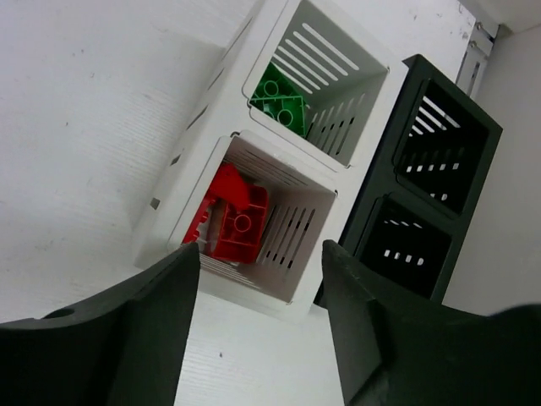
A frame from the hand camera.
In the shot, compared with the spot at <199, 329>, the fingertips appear higher.
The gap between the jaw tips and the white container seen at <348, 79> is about 16.2 centimetres.
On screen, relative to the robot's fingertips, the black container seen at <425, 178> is higher.
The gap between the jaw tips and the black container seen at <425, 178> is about 22.5 centimetres.
